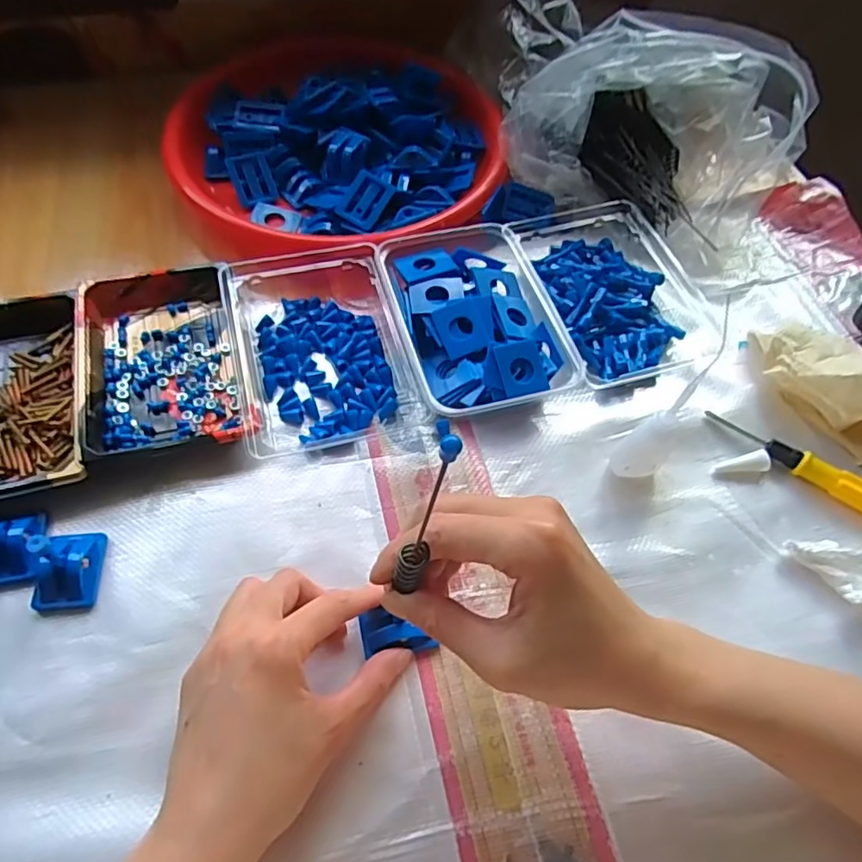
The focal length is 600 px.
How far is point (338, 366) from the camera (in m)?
0.417
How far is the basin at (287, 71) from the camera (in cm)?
54.8
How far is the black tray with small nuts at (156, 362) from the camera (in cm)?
42.0
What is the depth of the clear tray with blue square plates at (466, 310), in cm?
44.3
